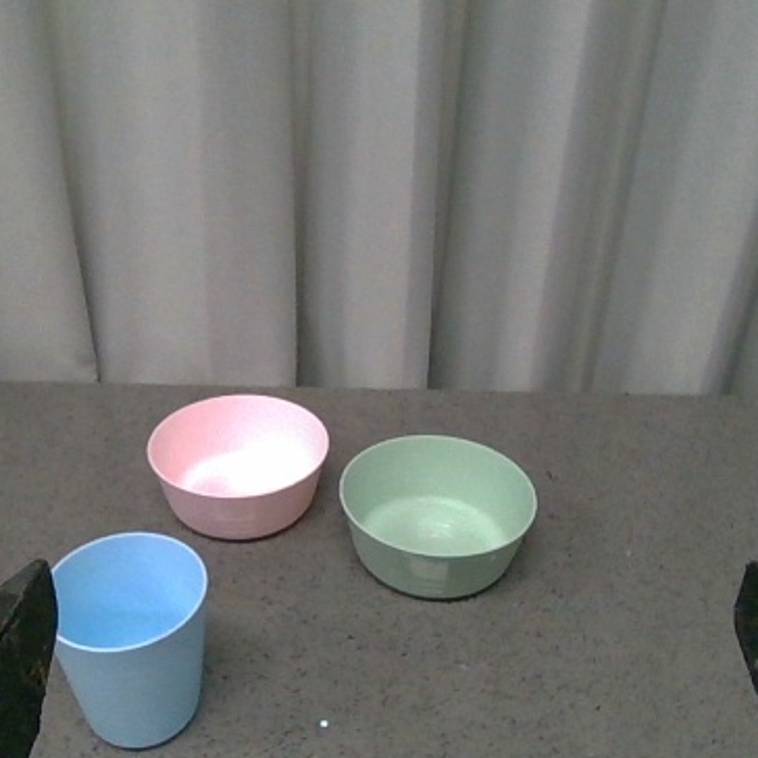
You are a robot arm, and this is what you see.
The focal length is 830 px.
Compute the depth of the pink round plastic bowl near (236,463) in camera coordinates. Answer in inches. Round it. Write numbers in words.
twenty-four inches

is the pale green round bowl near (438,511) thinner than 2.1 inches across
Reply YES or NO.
NO

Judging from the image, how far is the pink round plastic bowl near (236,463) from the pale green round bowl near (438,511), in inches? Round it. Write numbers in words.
six inches

